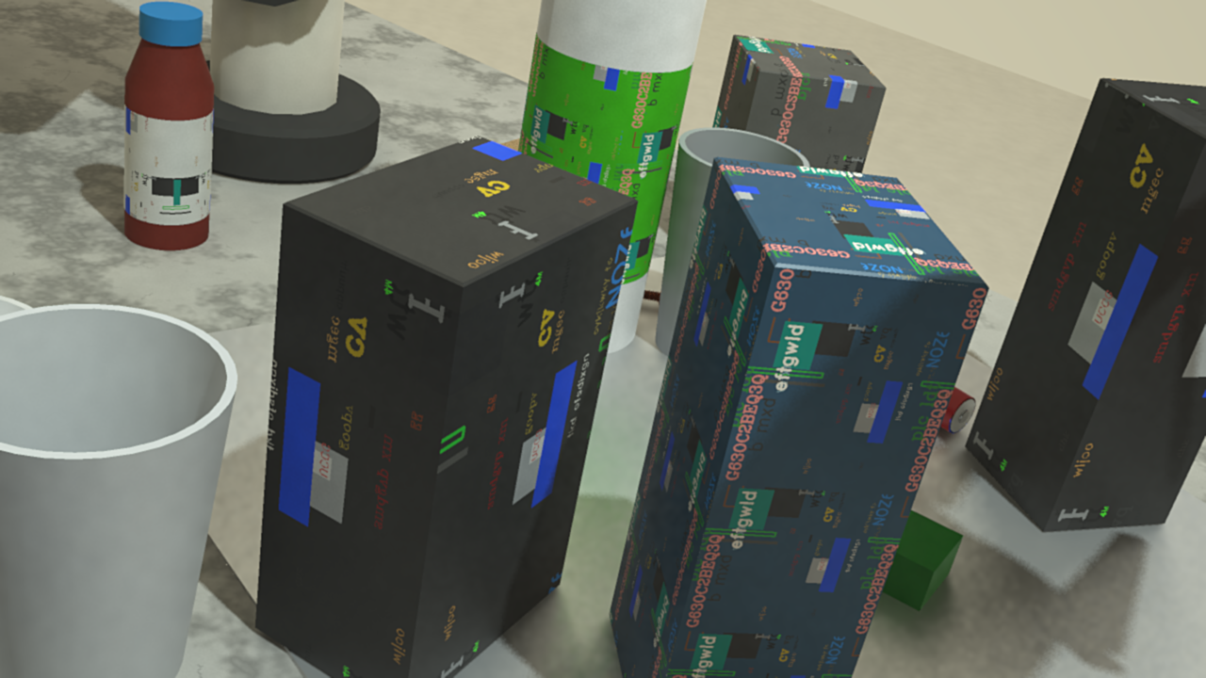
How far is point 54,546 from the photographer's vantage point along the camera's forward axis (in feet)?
1.21

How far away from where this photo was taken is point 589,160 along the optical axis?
24.34 inches

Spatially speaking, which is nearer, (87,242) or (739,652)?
(739,652)

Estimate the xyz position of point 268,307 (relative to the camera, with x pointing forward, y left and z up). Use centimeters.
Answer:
(66.1, 16.7, 1.6)

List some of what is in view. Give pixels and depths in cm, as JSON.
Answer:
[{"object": "bottle", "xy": [168, 131], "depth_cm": 66.2}]

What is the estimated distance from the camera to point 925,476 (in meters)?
0.63

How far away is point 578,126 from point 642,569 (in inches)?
9.36

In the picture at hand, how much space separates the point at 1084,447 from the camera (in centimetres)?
58.1

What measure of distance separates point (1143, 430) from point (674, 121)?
10.03 inches

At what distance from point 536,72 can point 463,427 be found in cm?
27.7

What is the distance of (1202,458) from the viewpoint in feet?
2.28

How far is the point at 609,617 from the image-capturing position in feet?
1.64

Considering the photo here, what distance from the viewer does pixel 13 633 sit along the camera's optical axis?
39.2cm

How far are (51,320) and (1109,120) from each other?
0.42 m

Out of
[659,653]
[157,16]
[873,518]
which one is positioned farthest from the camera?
[157,16]

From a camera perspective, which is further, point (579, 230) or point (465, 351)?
point (579, 230)

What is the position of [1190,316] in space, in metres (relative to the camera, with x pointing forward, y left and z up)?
(0.559, -0.248, 0.009)

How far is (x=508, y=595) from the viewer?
469 millimetres
